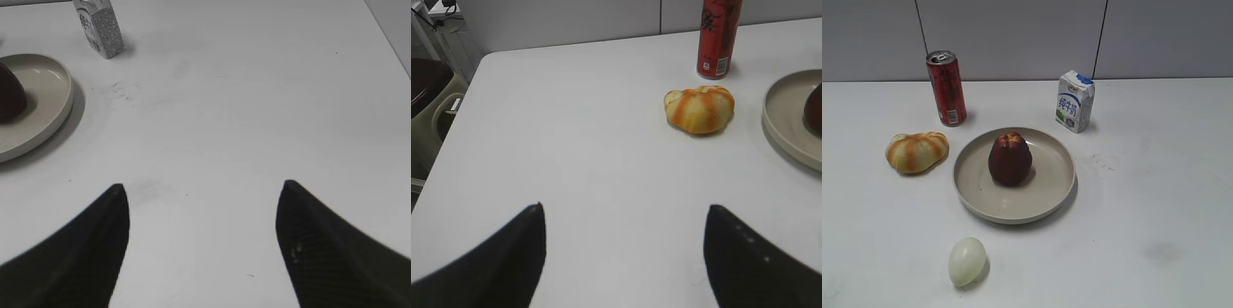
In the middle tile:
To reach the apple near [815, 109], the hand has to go right.
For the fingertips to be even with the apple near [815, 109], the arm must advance 30.6 centimeters.
